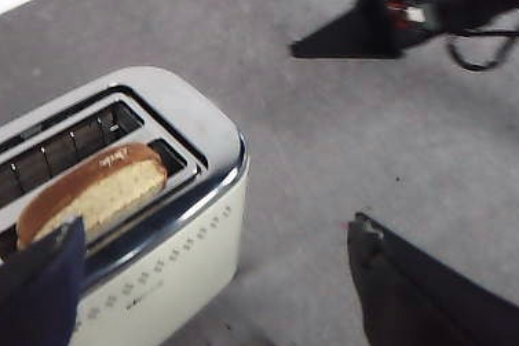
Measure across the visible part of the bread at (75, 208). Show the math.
Physical size ≈ 10.7 cm
Endpoints: (16, 247), (158, 155)
Size in pixels = √((158 − 16)² + (247 − 155)²) = 169 px
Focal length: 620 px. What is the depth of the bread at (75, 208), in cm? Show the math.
Distance from the camera = focal length × physical size ÷ size in pixels = 620 × 10.7 ÷ 169 = 39.3 cm
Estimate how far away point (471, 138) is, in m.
0.724
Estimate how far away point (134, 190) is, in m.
0.422
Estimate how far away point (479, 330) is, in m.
0.084
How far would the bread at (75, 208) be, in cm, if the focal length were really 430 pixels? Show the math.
Distance from the camera = focal length × physical size ÷ size in pixels = 430 × 10.7 ÷ 169 = 27.2 cm
